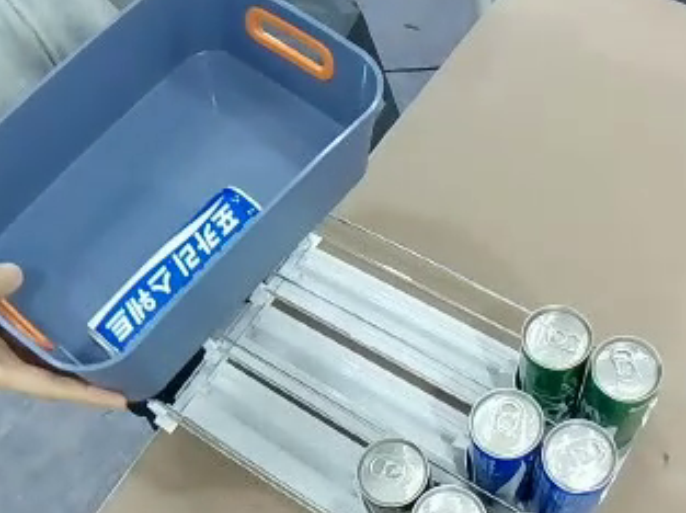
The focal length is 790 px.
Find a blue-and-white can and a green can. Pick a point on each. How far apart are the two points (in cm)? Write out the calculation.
Blue-and-white can: pixel (505, 419), depth ≈ 53.0 cm
Green can: pixel (627, 369), depth ≈ 53.1 cm
Gap in the image plane ≈ 9.7 cm
Depth gap = 53.1 - 53.0 = 0.1 cm
Total distance = √(gap in the image plane² + depth gap²) = √(9.7² + 0.1²) = 9.7 cm
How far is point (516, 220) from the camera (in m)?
0.76
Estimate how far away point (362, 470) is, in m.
0.55
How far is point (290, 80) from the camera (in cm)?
59.4
